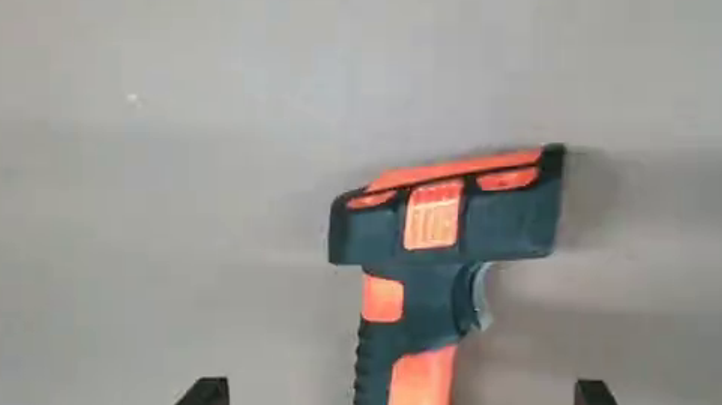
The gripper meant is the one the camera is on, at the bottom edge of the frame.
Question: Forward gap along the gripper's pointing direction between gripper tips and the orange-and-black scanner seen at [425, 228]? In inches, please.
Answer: about 2.9 in

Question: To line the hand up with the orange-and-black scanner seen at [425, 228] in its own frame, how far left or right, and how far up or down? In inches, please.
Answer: 0.1 in to the right; 1.2 in up

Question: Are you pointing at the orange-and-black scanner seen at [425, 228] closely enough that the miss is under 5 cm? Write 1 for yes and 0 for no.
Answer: 1

